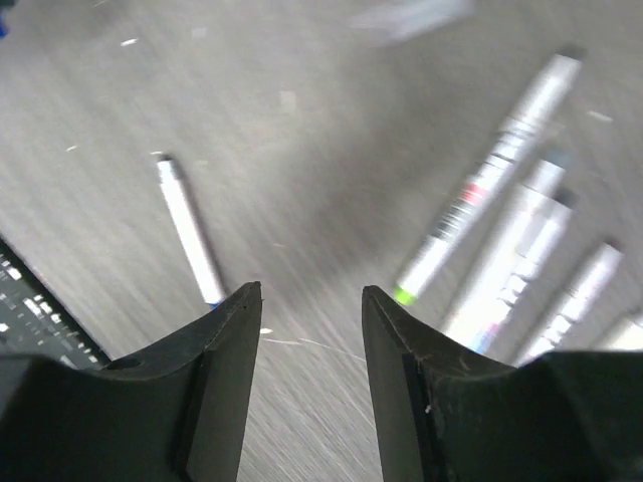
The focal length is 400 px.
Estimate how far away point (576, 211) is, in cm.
18.6
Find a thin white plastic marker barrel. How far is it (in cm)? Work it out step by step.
Location: (489, 275)
Opposite edges: (490, 235), (517, 249)
Apparent size = √((517 − 490)² + (249 − 235)²) = 30 px
Actual size ≈ 1.4 cm
Depth = focal length × actual size / apparent size = 400 × 1.4 / 30 = 18.7 cm
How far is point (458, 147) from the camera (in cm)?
18.1
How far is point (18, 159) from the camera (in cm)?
20.2
